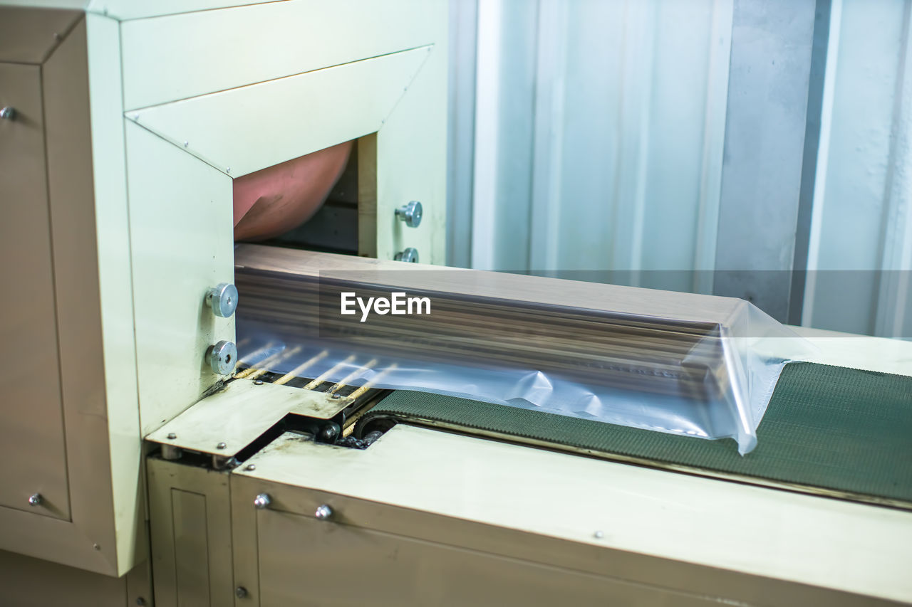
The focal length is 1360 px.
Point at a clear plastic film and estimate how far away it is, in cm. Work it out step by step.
Pixel: (528, 348)
Endpoints: (241, 317), (801, 357)
Apparent span = √((801 − 241)² + (357 − 317)²) = 561 px
Real span ≈ 65.6 cm
Distance from the camera = focal length × real span ÷ apparent span = 1360 × 65.6 ÷ 561 = 159.0 cm
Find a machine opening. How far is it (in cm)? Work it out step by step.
Pixel: (313, 201)
Endpoints: (235, 217), (376, 188)
Apparent span = √((376 − 235)² + (217 − 188)²) = 144 px
Real span ≈ 19.8 cm
Distance from the camera = focal length × real span ÷ apparent span = 1360 × 19.8 ÷ 144 = 187.0 cm
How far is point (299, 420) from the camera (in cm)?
151.8
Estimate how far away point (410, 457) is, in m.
1.442
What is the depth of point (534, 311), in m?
1.562
